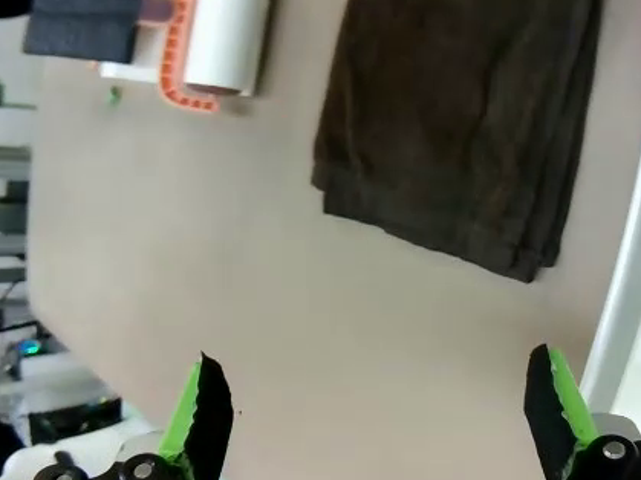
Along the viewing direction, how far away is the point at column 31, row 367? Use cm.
The depth is 204.0 centimeters.
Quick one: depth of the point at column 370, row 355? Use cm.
It's 34.7 centimeters away.
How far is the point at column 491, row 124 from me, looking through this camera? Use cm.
About 27.7 centimeters from the camera.
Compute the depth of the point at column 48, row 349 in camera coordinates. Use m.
I'd estimate 2.170 meters.
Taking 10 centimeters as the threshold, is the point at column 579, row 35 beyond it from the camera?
yes
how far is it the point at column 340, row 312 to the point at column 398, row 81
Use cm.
Estimated: 15.1 centimeters.
